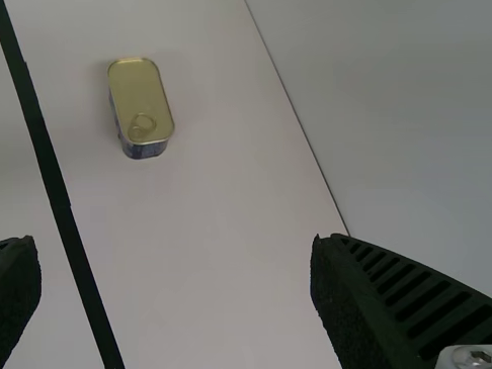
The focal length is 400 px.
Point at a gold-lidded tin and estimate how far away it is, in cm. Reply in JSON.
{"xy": [137, 94], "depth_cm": 41.8}
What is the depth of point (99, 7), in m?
0.49
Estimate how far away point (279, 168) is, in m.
0.49
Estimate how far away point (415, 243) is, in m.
0.41
